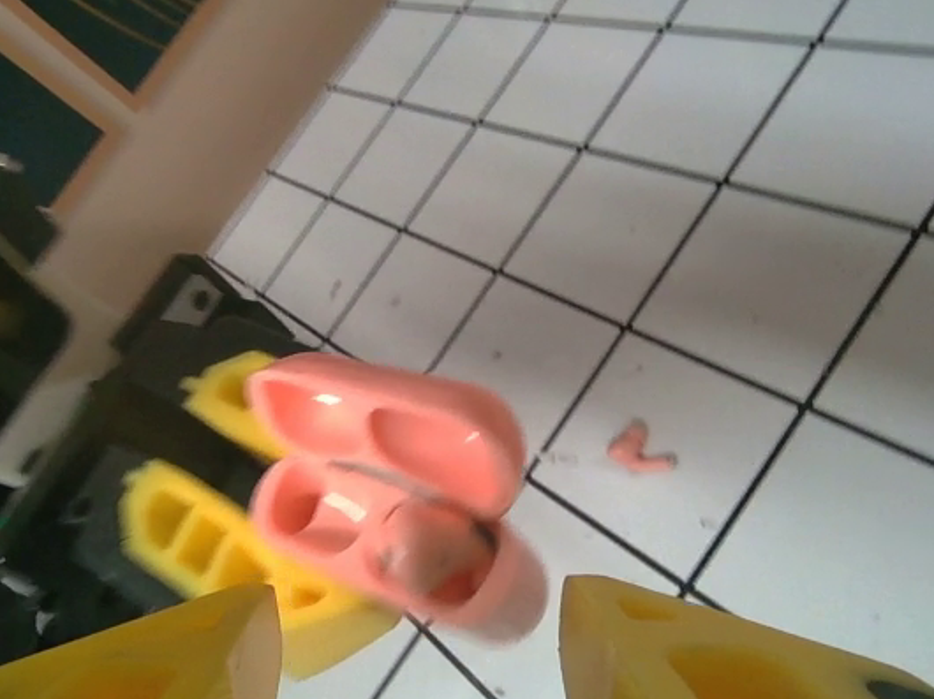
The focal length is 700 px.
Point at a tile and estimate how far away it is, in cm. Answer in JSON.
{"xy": [763, 294], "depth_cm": 35.2}
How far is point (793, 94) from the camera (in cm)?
39.0
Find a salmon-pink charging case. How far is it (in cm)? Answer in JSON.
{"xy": [376, 439], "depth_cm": 12.3}
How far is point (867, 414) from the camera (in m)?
0.305
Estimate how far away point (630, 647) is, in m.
0.069
